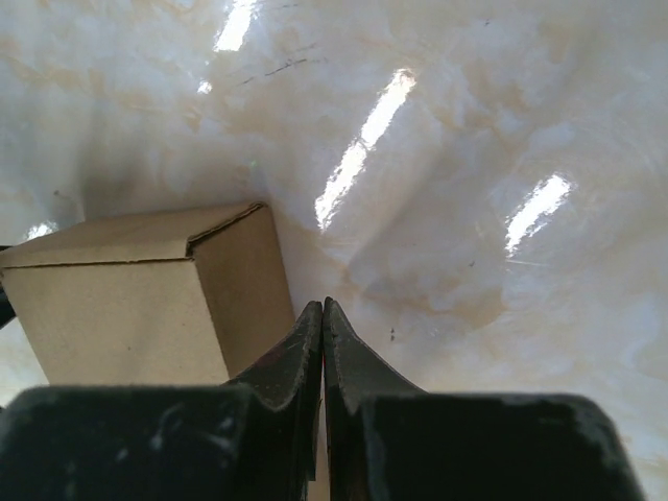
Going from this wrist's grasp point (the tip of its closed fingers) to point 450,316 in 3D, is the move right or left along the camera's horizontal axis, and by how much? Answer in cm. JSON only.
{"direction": "right", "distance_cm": 5.0}

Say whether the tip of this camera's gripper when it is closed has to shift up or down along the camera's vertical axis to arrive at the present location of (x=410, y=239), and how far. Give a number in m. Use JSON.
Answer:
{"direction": "up", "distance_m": 0.026}

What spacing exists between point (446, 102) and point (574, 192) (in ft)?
0.167

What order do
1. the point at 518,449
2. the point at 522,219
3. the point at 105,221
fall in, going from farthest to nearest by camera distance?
the point at 105,221, the point at 522,219, the point at 518,449

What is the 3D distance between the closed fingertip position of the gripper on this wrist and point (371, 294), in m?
0.027

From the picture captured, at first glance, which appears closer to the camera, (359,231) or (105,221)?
(359,231)

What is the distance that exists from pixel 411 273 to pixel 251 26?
107 millimetres

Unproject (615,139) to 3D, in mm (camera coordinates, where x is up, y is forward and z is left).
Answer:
(35, 123, -85)

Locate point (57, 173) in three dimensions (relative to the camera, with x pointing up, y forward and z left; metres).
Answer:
(0.038, 0.192, 0.131)

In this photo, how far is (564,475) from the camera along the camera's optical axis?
1.18 inches

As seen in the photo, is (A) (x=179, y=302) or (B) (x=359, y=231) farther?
(B) (x=359, y=231)

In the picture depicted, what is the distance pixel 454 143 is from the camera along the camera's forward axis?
0.137 metres

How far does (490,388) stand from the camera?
0.168 metres

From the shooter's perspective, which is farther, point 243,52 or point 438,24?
point 243,52

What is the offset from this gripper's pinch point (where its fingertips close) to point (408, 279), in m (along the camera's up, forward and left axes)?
(0.010, 0.011, -0.033)

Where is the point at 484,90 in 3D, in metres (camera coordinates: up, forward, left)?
(0.052, 0.128, -0.048)

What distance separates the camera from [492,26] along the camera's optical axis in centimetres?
12.1

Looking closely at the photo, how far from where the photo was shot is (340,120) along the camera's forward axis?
0.475ft

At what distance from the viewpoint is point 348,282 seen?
16.9 centimetres

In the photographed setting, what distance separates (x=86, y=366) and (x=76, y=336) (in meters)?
0.014

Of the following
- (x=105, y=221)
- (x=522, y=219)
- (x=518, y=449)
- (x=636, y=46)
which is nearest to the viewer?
(x=518, y=449)

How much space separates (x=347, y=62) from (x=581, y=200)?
90mm

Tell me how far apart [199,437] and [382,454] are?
1.4cm

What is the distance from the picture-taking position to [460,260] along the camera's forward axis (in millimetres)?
151

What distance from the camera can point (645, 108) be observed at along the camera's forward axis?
118mm

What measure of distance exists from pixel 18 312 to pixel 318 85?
0.145m

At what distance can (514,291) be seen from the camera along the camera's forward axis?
150 mm
